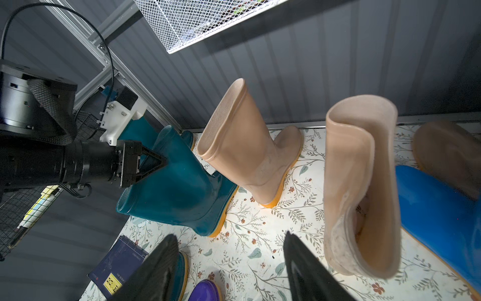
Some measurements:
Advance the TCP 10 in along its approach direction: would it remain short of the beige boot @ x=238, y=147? No
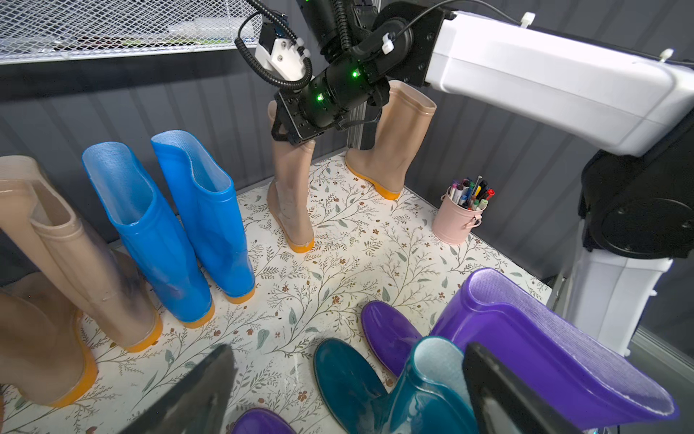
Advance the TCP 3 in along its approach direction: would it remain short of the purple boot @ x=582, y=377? No
